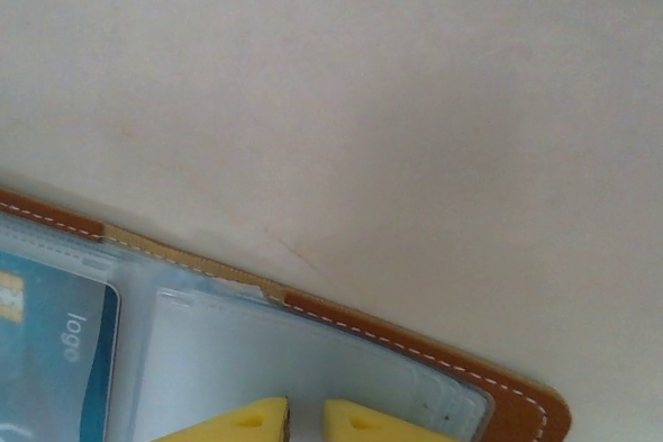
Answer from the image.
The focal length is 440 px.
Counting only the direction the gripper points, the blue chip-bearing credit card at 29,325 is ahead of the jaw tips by 1 cm.
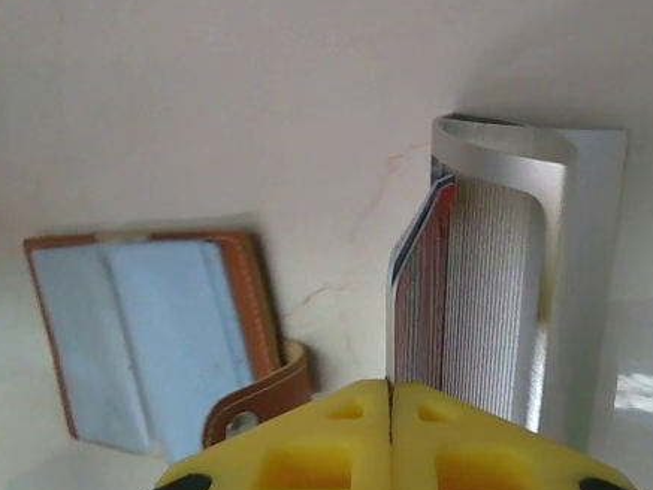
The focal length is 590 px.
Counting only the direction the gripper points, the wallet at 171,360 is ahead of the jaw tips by 11 cm.
